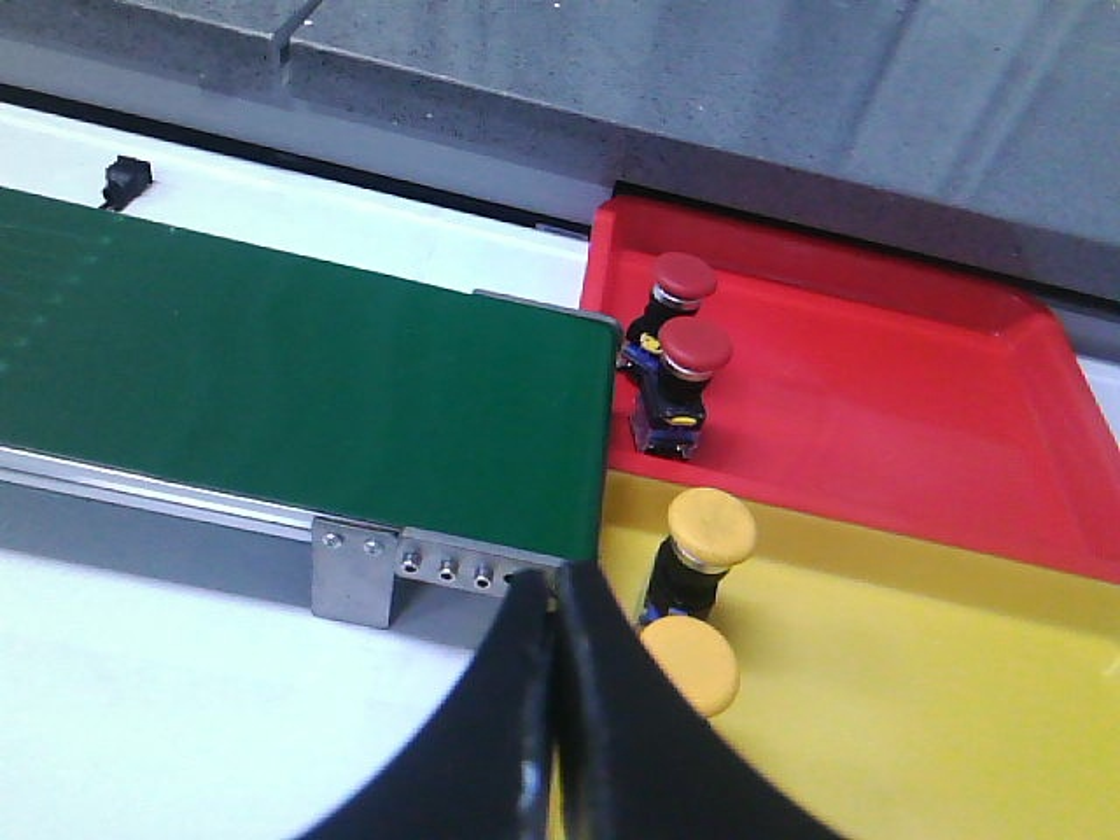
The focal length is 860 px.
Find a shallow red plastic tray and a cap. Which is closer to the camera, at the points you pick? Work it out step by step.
Shallow red plastic tray: at (900, 394), depth ≈ 55.4 cm
Cap: at (686, 646), depth ≈ 31.1 cm
Compare the depths: 31.1 < 55.4
Closer to the camera: cap
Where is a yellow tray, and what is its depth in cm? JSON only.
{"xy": [931, 690], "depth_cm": 40.2}
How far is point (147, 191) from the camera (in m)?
0.559
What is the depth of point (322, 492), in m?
0.334
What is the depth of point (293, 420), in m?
0.356
